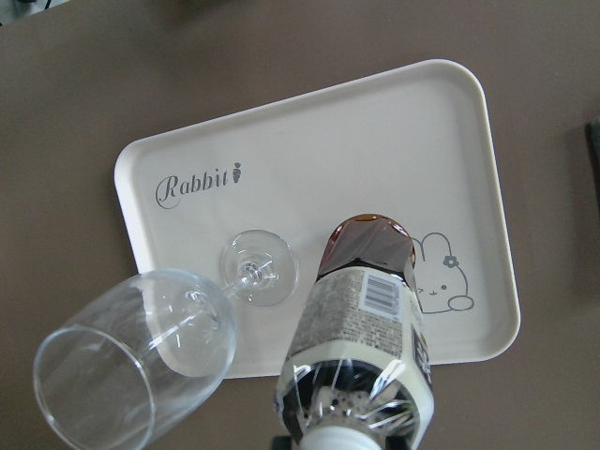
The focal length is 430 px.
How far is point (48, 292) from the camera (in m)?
0.44
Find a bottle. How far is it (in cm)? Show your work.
Position in the image: (362, 318)
Opposite edges: (294, 331), (425, 331)
Span in the image = 425 - 294 = 131 px
Actual span: about 5.0 cm
Depth = focal length * actual span / span in the image = 430 * 5.0 / 131 = 16.4 cm
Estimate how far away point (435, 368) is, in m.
0.34
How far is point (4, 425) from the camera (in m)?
0.49
